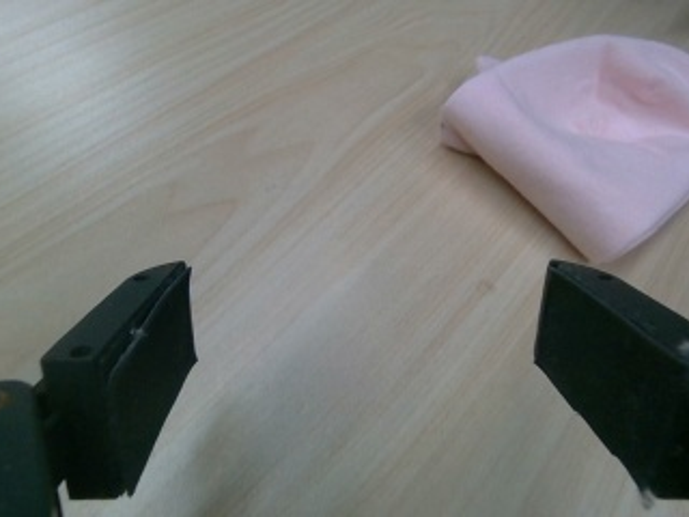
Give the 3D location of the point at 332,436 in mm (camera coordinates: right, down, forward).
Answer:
(-4, 52, 136)

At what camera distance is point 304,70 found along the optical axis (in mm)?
213

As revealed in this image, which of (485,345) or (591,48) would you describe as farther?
(591,48)

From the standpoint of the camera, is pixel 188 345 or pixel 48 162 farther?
pixel 48 162

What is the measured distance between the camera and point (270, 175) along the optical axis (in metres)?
0.180

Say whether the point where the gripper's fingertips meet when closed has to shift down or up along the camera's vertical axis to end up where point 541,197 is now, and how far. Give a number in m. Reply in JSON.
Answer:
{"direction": "up", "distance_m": 0.030}

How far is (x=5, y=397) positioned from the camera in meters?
0.060

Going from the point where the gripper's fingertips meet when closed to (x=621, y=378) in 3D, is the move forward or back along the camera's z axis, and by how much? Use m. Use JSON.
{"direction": "back", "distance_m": 0.039}

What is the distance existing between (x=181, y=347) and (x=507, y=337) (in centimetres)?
11.2

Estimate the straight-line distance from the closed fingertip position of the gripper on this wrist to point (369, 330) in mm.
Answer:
43

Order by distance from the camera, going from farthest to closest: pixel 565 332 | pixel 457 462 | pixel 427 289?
pixel 427 289
pixel 457 462
pixel 565 332

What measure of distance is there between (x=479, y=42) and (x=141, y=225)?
0.621ft

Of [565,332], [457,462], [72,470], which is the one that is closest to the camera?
[72,470]

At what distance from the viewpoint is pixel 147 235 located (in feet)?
0.523

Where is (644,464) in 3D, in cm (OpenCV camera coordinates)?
(4.4, 3.0, 7.1)

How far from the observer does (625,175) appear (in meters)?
0.170

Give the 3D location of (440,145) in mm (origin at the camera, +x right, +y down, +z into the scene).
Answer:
(40, -48, 201)

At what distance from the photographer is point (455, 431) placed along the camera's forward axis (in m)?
0.142

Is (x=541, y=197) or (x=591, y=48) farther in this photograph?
(x=591, y=48)

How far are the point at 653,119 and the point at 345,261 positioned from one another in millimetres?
140

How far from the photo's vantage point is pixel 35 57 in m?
0.196

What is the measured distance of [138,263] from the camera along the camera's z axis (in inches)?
6.05

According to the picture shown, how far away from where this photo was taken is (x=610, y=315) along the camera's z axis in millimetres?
76

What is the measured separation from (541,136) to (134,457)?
16.2 cm

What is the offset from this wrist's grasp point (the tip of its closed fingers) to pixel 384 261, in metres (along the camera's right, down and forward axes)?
(0.011, -0.006, 0.054)

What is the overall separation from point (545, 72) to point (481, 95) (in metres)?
0.035

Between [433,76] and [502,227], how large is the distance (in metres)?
0.086
